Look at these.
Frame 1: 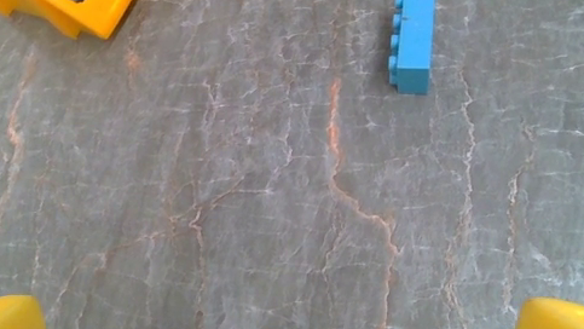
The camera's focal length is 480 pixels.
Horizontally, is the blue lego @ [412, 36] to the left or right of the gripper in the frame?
Right
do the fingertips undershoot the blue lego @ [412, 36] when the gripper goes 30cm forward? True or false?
False
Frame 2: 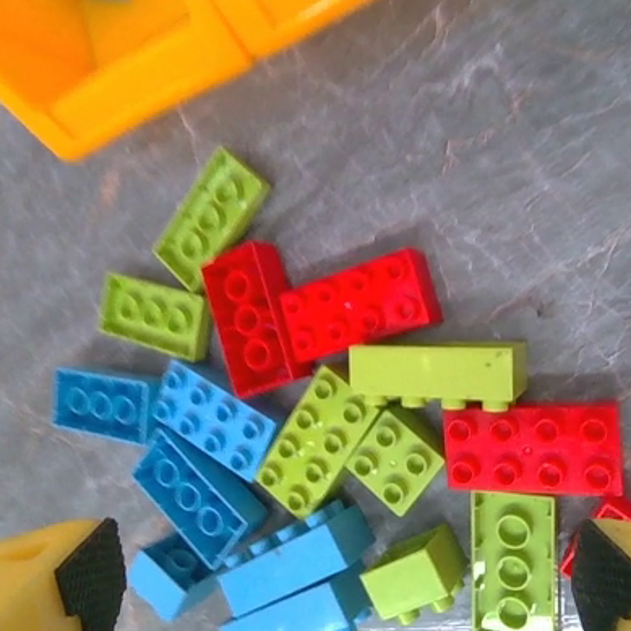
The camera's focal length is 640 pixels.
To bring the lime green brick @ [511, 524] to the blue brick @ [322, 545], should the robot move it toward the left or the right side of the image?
Left
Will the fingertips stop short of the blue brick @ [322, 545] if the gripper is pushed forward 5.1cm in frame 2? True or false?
True
